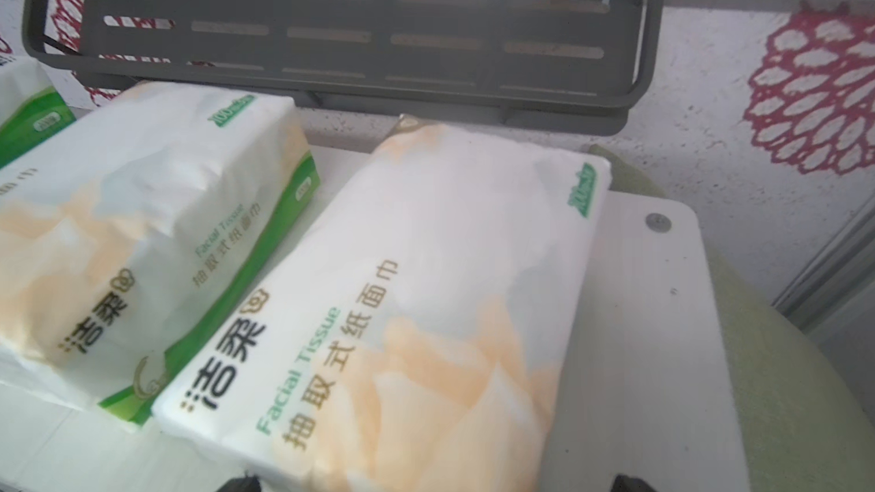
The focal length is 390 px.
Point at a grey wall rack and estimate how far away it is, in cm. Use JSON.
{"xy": [526, 56], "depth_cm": 29.5}
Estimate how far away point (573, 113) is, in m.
0.283
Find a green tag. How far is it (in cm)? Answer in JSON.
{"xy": [226, 114], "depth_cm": 16.4}
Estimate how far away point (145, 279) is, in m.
0.126
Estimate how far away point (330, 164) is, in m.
0.235
